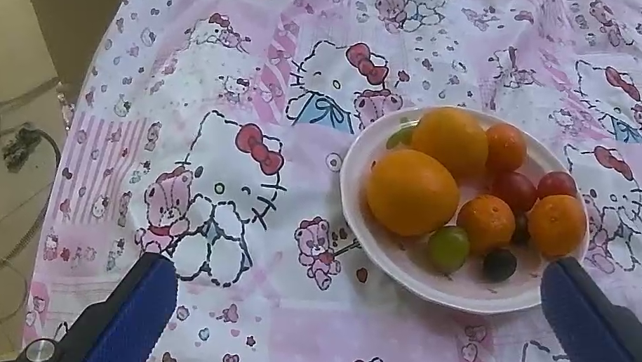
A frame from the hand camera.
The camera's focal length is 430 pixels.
The direction the white plate at pixel (469, 288) must move sideways to be horizontally centred in the image is left.
to get centred horizontally in the frame, the dark grape at pixel (499, 264) needs to go left.
Centring the green grape at pixel (448, 248) horizontally in the photo means moving it to the left.
